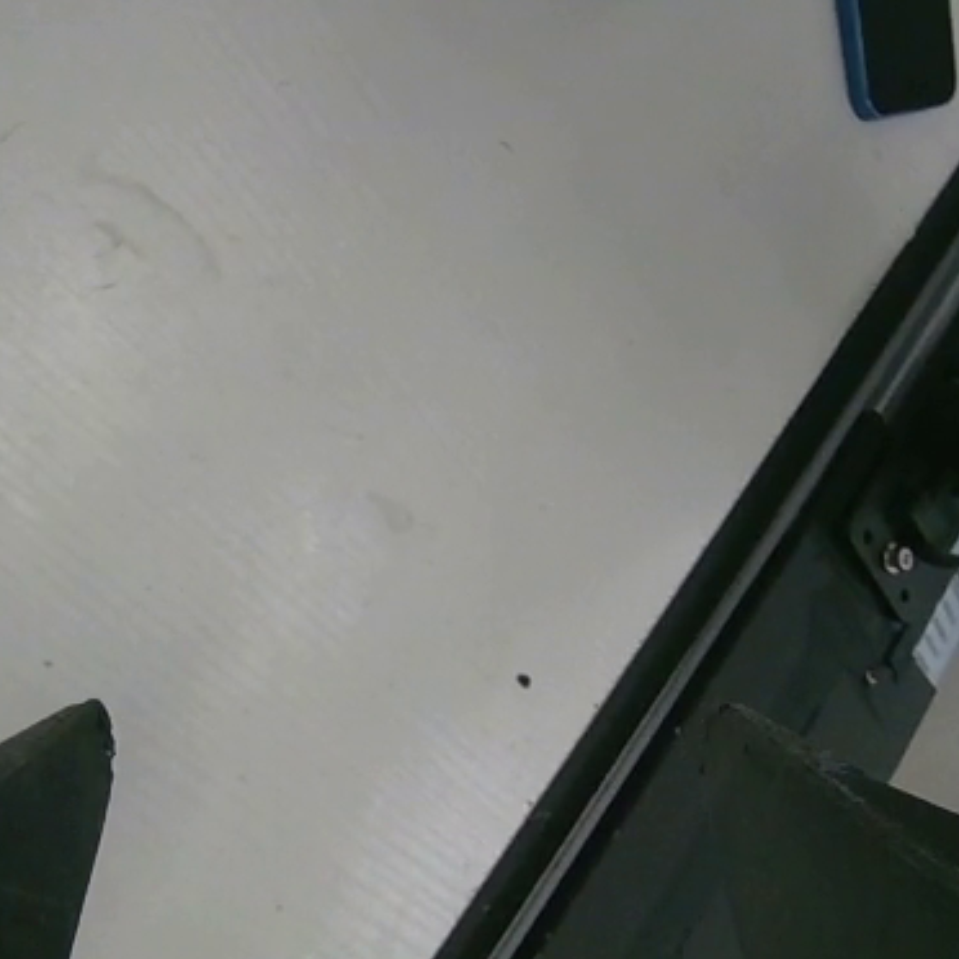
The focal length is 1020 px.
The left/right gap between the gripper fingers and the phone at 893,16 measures 20.6 cm right.
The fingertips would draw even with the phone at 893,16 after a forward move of 38.8 cm.
